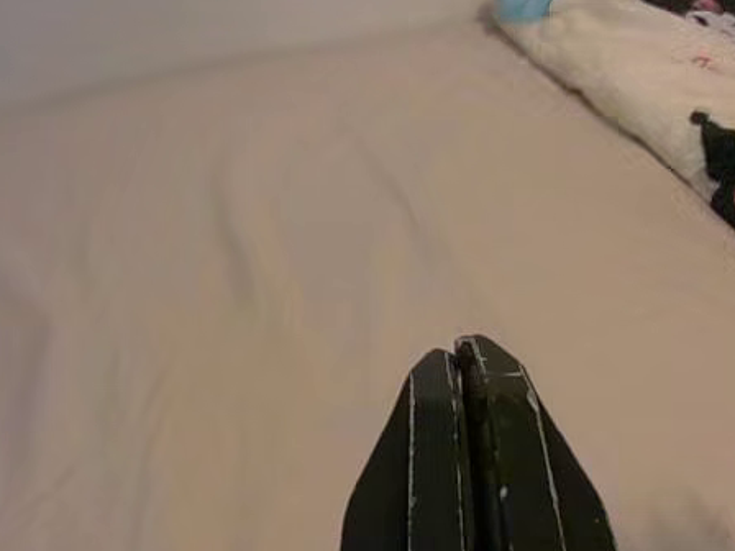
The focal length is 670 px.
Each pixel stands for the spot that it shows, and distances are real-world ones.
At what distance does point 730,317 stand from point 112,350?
1.640 ft

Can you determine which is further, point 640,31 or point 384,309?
point 640,31

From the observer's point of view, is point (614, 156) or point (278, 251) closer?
point (278, 251)

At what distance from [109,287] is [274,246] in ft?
0.469

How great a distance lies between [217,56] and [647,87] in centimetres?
51.7

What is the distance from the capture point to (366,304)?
1.816 feet

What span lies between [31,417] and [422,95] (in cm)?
53.3

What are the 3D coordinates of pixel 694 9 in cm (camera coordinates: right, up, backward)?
(44.1, 36.0, -88.6)

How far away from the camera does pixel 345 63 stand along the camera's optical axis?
2.804 feet

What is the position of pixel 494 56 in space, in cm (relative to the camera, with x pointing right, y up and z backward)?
(16.4, 28.0, -86.2)

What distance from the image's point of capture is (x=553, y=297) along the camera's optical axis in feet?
1.813

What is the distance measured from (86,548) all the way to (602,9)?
0.814m

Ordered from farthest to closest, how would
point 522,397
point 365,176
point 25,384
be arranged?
1. point 365,176
2. point 25,384
3. point 522,397

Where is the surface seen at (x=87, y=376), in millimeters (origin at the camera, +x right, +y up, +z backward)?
(-210, -76, -519)

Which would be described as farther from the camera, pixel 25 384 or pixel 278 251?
pixel 278 251

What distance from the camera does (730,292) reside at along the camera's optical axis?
0.558 metres

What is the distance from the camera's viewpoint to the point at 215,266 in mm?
597

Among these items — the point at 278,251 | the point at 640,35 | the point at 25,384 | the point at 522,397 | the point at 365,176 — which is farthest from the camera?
the point at 640,35

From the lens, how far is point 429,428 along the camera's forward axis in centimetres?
8.1

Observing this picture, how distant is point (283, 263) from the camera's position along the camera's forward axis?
1.948 feet

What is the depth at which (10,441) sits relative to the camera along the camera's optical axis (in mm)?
486

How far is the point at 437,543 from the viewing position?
6.6cm

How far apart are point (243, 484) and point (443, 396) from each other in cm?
38.7
